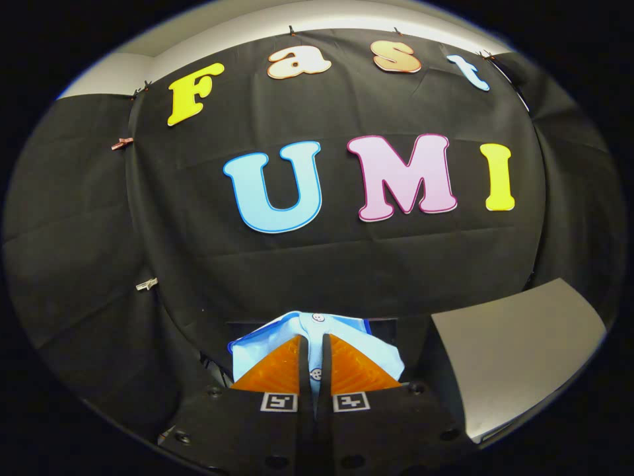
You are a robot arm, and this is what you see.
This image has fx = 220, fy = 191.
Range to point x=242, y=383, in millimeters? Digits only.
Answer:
74
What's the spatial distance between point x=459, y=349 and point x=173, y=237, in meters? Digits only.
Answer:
0.965
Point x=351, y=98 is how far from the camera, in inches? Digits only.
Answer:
22.7
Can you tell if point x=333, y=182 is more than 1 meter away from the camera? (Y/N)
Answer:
N.
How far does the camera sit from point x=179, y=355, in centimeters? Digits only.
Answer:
74.2
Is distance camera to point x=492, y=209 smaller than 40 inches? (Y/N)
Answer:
Y.
